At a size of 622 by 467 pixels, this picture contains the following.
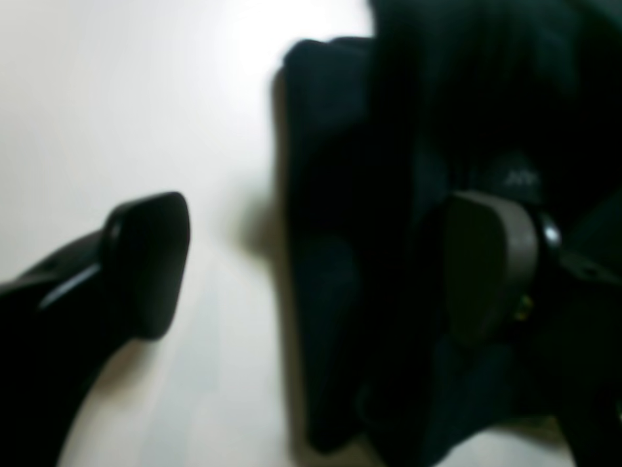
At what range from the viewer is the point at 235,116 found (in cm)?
15.1

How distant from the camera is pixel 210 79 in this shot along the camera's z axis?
149mm

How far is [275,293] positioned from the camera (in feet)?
0.50

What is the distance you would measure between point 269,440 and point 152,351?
6.1 cm

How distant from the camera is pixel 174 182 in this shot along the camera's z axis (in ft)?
0.47

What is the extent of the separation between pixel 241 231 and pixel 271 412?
0.08m

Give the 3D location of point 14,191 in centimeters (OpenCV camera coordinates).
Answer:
(-10.7, -1.5, 12.9)

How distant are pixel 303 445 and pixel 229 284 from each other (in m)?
0.08

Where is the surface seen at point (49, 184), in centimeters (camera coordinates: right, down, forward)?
(-9.6, -1.8, 13.2)

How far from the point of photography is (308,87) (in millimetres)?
126

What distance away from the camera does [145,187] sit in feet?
0.46

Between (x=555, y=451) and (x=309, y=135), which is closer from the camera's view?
(x=309, y=135)

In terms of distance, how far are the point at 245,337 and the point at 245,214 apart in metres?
0.05

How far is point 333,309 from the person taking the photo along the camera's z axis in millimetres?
123

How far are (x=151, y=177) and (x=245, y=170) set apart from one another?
37mm

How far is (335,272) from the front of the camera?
4.91 inches

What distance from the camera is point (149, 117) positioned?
14.2 centimetres

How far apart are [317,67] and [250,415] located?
13.8 centimetres

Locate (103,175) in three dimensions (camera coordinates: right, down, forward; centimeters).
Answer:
(-7.9, -2.2, 13.7)
